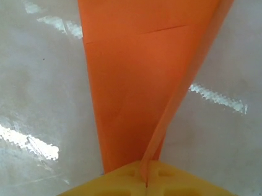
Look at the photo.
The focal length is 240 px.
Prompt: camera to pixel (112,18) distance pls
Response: around 8.5 centimeters

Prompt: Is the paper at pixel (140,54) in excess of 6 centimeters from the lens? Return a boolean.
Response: true

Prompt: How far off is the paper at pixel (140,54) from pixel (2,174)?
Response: around 6.8 centimeters

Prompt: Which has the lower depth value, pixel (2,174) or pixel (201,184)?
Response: pixel (201,184)

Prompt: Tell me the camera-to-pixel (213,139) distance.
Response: around 9.3 centimeters

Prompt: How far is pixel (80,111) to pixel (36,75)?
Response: around 2.0 centimeters

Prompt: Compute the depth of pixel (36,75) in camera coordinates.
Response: around 8.8 centimeters

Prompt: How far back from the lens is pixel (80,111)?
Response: around 9.0 centimeters

